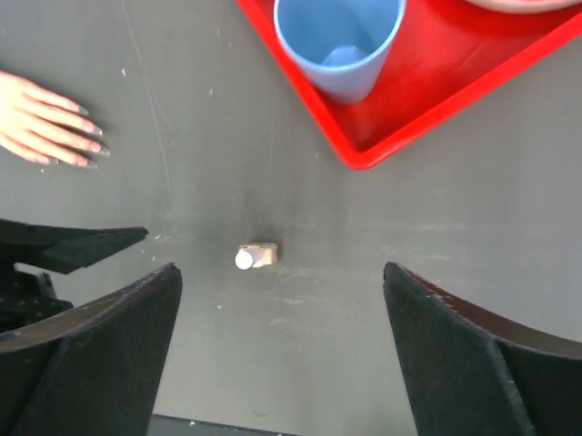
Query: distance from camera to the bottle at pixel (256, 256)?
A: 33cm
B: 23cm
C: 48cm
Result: A
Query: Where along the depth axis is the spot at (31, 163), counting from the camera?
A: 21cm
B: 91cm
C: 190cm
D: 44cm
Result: D
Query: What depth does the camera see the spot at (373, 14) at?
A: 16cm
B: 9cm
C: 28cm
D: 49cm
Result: C
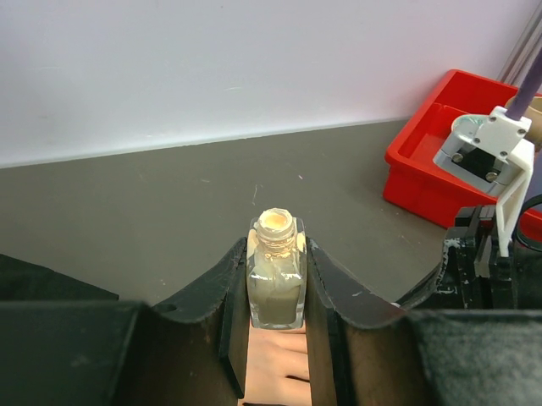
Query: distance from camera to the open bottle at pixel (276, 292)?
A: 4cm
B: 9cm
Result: B
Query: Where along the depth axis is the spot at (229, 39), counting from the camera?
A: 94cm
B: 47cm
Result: B
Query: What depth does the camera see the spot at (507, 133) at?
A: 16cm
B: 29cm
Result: A
